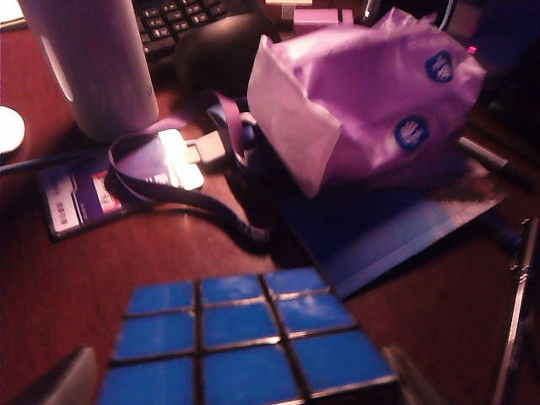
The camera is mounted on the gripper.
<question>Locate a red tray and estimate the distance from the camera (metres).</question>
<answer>I don't see the red tray anywhere in the frame.</answer>
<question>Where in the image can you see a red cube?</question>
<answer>I don't see a red cube.</answer>
